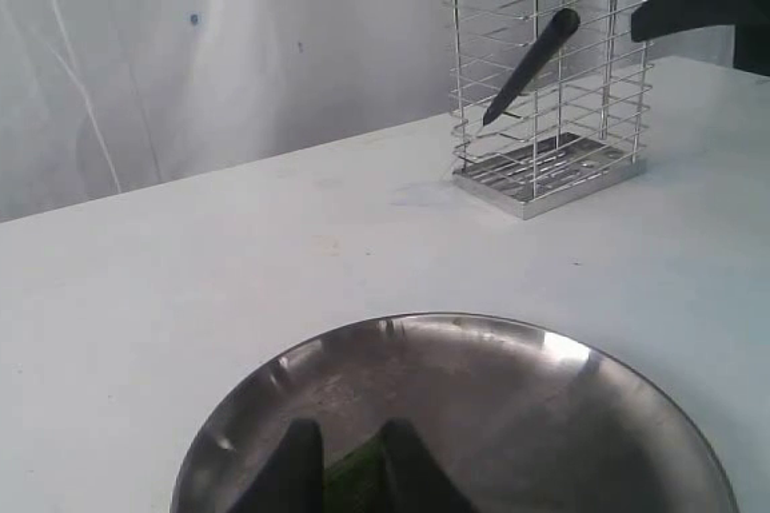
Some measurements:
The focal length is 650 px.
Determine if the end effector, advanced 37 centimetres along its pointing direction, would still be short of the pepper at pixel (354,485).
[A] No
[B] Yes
A
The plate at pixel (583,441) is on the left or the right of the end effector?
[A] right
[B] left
A
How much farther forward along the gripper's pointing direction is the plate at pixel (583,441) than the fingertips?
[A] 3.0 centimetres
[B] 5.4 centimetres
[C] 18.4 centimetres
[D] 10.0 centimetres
C
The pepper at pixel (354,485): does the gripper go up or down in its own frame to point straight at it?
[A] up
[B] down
B
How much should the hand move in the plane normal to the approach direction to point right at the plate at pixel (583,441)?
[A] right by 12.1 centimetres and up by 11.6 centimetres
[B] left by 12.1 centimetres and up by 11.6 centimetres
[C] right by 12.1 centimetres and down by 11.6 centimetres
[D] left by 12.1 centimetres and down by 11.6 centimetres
C
